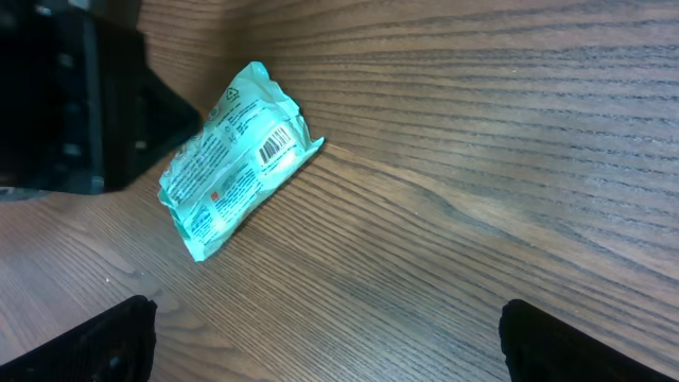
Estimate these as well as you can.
Without touching the camera, which way should the green packet at [237, 160] be moved sideways so that it's centred horizontally in the frame? right
Using the wrist camera's axes, express the position of the green packet at [237, 160] relative to the barcode label at [279, 139] as left/right, up/down and forward/back distances. Give it in mm. Use signs: + is left and down and forward. [+31, +12, +14]
Is the green packet at [237, 160] wider than 35 millimeters in width? Yes or no? Yes
